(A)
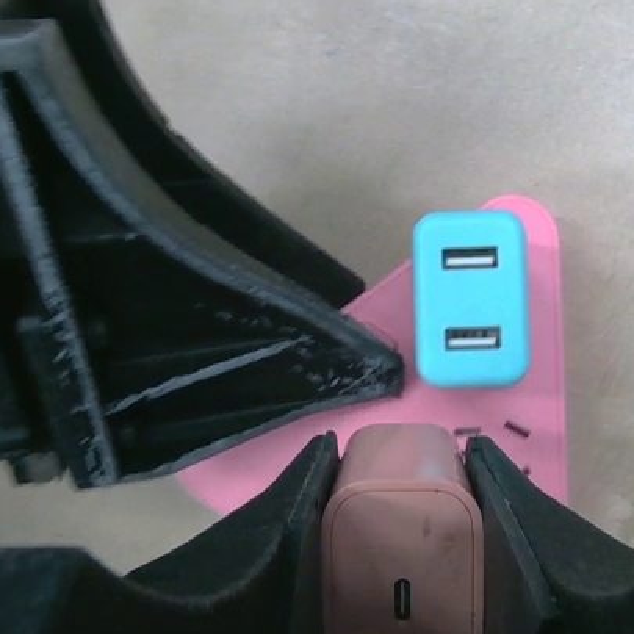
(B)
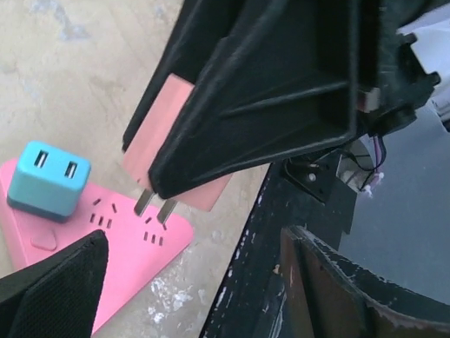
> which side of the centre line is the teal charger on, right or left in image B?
left
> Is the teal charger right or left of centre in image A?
right
